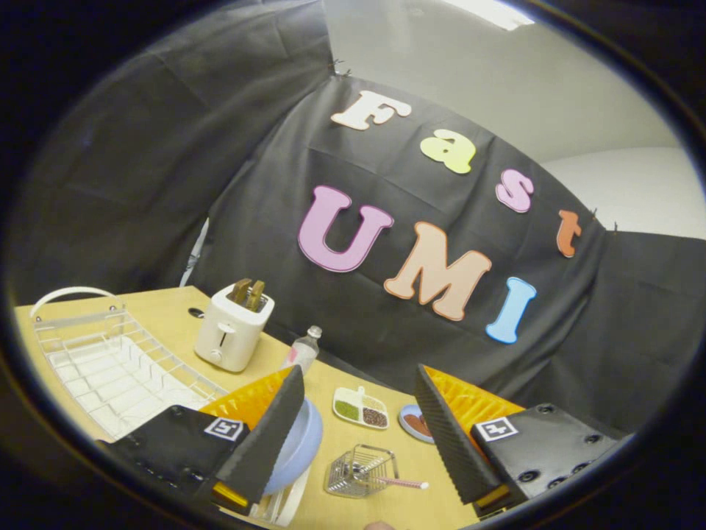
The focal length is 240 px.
So is the spot at pixel <398, 396> further from the camera than 1000 millimetres, would you say?
(a) Yes
(b) No
b
So is the spot at pixel <526, 215> further from the camera than 2000 millimetres, would you say?
(a) Yes
(b) No
b
So is the spot at pixel <393, 385> further from the camera than 1700 millimetres, would you say?
(a) No
(b) Yes
a
So is the spot at pixel <498, 269> further from the camera than 1400 millimetres, would you say?
(a) No
(b) Yes
a
So is the spot at pixel <380, 280> further from the camera than 1500 millimetres, would you say?
(a) Yes
(b) No
b
So is the spot at pixel <368, 430> further from the camera than 300 millimetres, would you say?
(a) No
(b) Yes
b
Checking: how far is the spot at pixel <570, 296> from my camera right now?
(a) 747 millimetres
(b) 1988 millimetres
(c) 1219 millimetres
a
